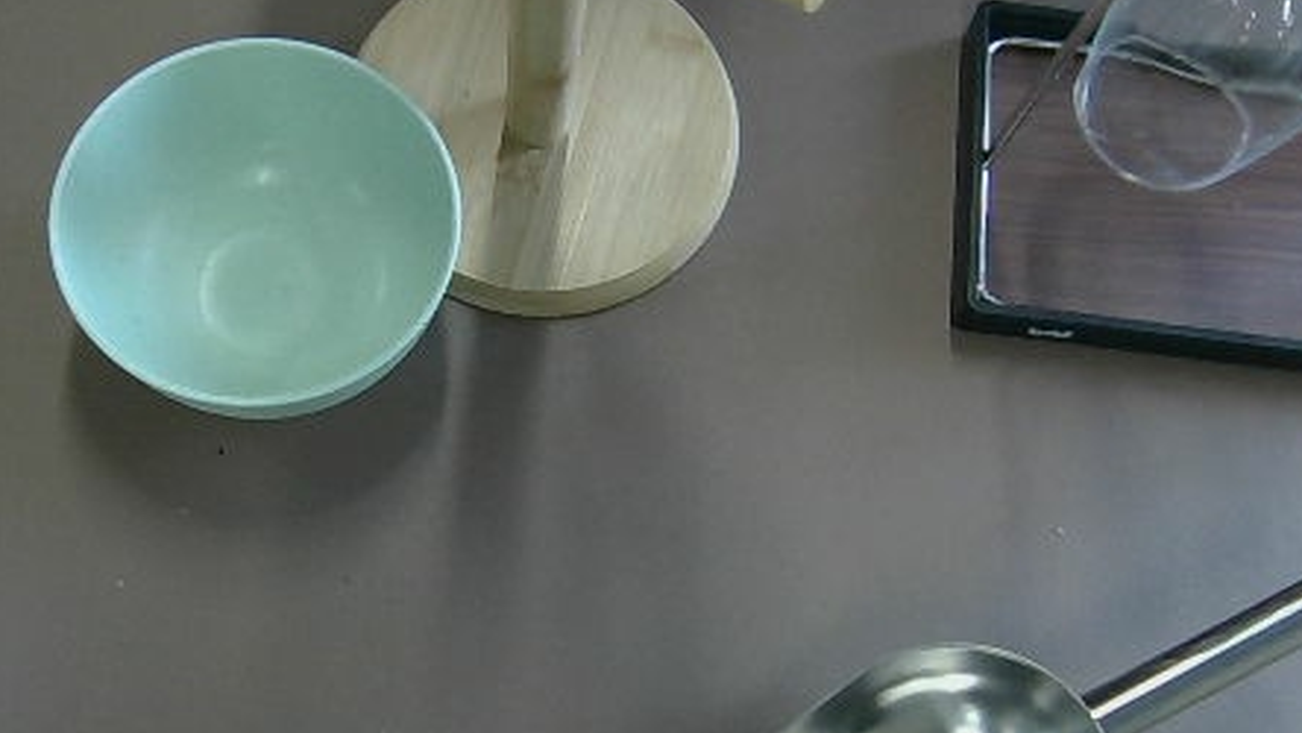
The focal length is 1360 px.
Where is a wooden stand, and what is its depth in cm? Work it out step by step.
Location: (587, 233)
Opposite edges: (388, 15), (732, 180)
Size in the image = √((732 − 388)² + (180 − 15)²) = 382 px
Physical size ≈ 14.6 cm
Distance from the camera = focal length × physical size / size in the image = 1360 × 14.6 / 382 = 52.0 cm
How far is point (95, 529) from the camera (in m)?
0.477
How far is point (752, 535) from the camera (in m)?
0.484
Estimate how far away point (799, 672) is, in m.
0.472
